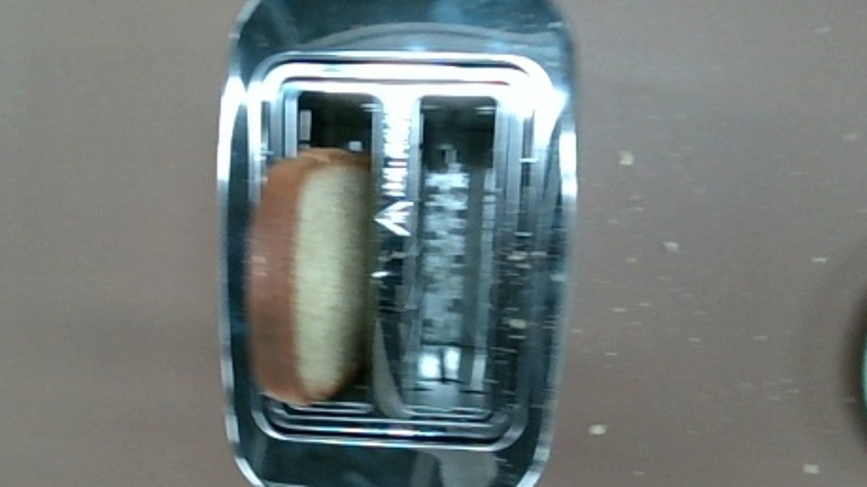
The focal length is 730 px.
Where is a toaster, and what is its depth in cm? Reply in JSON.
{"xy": [533, 236], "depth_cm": 31.1}
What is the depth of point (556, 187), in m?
0.308
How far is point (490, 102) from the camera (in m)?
0.304
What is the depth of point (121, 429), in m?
0.527
